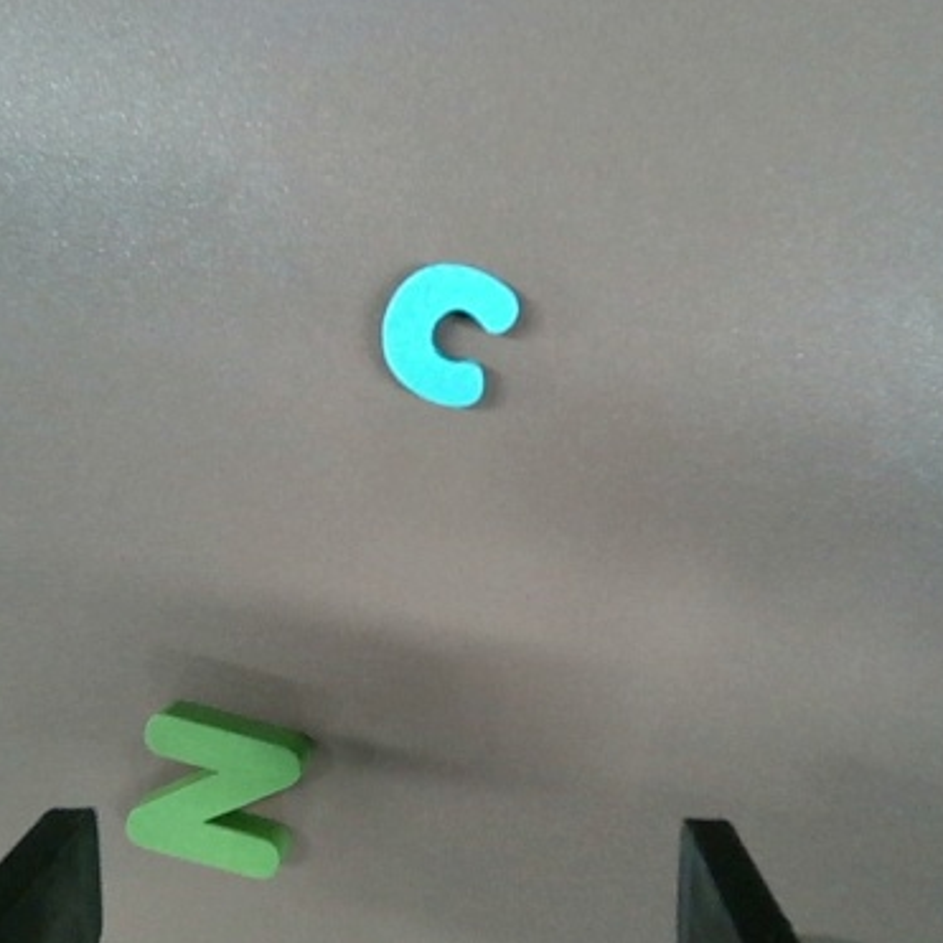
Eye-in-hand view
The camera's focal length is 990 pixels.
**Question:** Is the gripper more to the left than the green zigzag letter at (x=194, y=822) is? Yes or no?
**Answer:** no

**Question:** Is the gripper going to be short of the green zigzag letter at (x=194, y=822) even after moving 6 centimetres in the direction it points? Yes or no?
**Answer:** no

